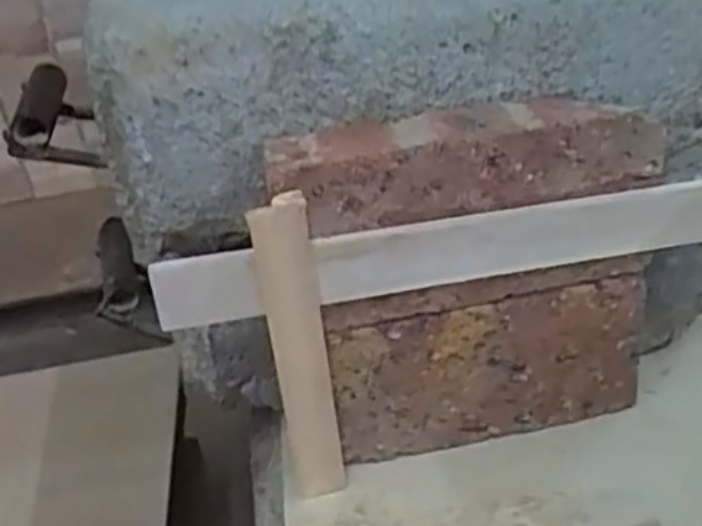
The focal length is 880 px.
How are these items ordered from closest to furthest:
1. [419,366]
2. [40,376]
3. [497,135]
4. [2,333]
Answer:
[497,135], [419,366], [40,376], [2,333]

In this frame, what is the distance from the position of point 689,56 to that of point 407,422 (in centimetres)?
26.4

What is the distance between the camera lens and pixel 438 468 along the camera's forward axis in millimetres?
527

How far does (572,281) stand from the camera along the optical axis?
484 millimetres

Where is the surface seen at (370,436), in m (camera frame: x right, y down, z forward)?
(0.012, 0.104, 0.524)

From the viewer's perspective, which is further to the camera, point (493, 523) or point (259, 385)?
point (259, 385)

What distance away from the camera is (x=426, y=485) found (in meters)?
0.515

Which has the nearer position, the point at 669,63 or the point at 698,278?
the point at 669,63

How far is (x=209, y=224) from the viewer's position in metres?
0.479

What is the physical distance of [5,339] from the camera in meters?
2.084

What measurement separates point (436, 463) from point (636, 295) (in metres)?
0.157

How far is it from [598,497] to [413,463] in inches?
4.44

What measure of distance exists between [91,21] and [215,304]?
0.535 feet

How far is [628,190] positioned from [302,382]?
0.203 meters

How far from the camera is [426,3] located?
450 millimetres

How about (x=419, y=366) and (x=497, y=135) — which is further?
(x=419, y=366)

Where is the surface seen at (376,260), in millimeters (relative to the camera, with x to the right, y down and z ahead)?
(13, -1, 451)

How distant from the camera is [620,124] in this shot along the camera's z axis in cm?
44.3

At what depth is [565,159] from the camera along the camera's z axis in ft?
1.463

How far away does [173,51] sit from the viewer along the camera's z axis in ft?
1.454

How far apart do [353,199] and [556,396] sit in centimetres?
19.1

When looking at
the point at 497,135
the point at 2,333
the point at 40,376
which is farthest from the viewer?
the point at 2,333

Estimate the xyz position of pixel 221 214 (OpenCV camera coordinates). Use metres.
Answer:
(-0.069, -0.026, 0.476)
